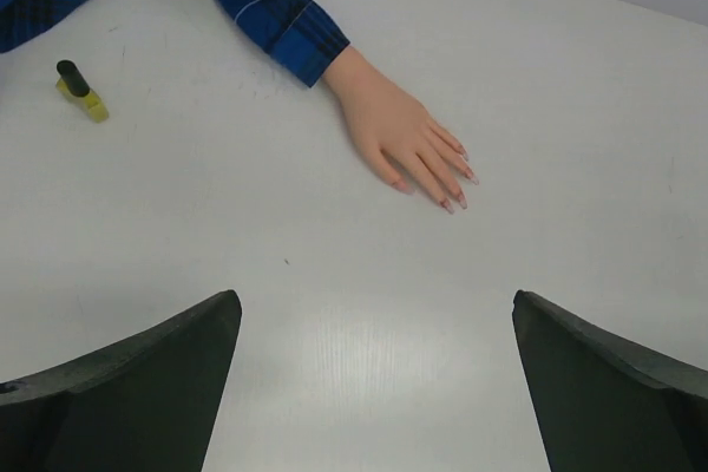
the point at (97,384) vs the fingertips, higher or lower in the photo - Lower.
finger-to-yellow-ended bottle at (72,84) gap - 378 mm.
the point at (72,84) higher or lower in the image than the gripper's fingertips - Higher.
